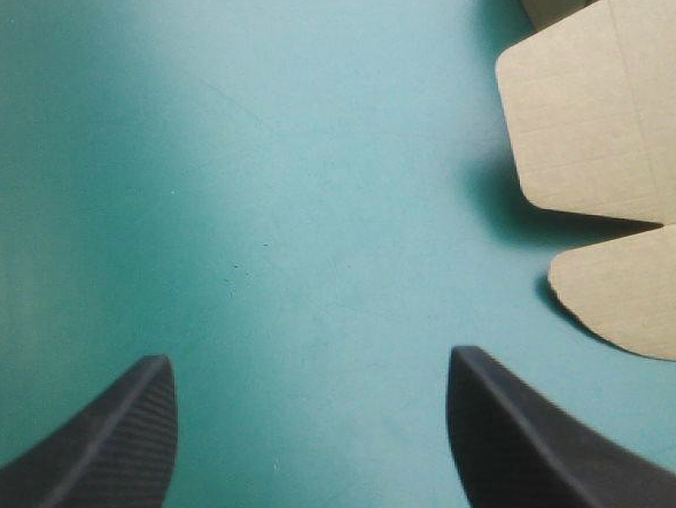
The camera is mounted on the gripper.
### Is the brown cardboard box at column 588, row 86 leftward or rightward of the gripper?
right

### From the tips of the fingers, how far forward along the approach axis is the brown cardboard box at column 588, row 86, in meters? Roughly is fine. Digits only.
0.30

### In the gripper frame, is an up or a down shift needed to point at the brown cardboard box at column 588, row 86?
up

